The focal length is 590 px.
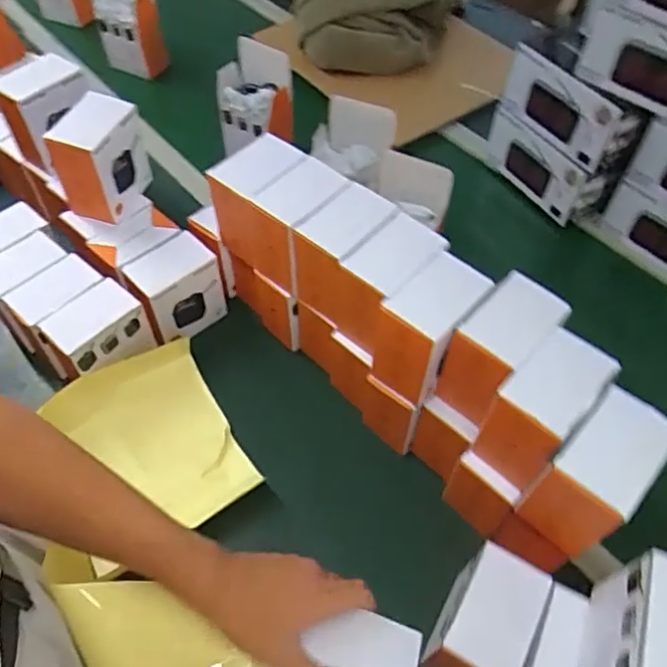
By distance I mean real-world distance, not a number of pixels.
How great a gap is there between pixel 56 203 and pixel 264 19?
2.602 ft

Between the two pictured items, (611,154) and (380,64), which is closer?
(611,154)

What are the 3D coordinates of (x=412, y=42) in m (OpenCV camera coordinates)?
(0.142, -0.524, 1.062)

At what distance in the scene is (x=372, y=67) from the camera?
1137mm

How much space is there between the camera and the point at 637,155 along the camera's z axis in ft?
2.60

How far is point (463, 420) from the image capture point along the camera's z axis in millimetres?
590

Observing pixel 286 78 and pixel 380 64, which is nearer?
pixel 286 78

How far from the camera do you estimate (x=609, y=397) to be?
48.1 cm

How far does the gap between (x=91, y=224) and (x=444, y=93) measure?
0.71 metres

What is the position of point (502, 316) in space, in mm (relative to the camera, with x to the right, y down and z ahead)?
(153, -15, 532)

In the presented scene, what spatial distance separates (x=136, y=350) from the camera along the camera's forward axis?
2.366ft

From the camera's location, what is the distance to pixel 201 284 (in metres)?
0.74

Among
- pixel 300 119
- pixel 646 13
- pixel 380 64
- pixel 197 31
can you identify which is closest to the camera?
pixel 646 13

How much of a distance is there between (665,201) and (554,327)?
412mm

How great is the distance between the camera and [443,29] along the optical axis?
117.4 centimetres

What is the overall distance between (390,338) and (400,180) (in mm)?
309

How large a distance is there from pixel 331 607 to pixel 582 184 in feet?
2.25

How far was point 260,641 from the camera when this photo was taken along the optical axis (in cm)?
44.4

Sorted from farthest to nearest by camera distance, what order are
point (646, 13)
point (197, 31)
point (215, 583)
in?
point (197, 31) > point (646, 13) > point (215, 583)

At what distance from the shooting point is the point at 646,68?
2.391ft

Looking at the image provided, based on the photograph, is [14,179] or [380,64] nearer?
[14,179]

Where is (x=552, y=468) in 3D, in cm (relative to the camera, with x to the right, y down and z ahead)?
(17.0, 10.5, 45.7)

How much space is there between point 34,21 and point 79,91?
695 mm
